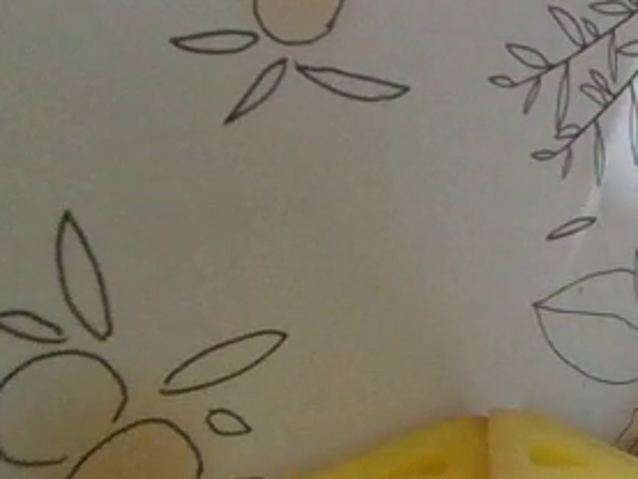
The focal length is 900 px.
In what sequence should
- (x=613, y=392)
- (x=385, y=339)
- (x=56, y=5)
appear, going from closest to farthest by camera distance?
1. (x=56, y=5)
2. (x=385, y=339)
3. (x=613, y=392)

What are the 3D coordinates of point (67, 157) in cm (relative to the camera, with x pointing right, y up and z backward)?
(-1.8, 0.6, -6.9)

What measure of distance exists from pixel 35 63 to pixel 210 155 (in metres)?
0.015

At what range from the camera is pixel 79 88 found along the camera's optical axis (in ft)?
0.223

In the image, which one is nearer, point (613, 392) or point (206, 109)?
point (206, 109)

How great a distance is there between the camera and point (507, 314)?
9.6cm

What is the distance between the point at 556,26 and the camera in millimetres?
91

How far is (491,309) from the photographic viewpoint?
95 millimetres

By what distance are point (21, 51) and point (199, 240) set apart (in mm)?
20

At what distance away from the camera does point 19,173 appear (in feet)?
0.221

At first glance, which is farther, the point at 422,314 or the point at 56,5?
the point at 422,314

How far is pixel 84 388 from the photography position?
7.3 centimetres

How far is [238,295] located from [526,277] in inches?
1.34

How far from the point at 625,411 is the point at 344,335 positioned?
0.046 meters

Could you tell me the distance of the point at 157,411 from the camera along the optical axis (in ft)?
0.253

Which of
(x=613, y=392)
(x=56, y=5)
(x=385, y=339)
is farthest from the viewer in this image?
(x=613, y=392)

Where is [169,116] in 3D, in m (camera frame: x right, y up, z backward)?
(-0.011, 0.010, -0.072)

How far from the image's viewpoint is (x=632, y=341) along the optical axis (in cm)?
10.9

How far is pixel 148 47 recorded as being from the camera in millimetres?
70

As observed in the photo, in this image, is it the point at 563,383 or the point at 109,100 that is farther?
the point at 563,383

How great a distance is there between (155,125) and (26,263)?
0.53 inches

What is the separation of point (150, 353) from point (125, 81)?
22 millimetres

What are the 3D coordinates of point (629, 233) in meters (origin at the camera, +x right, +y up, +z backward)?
(0.037, 0.000, -0.105)
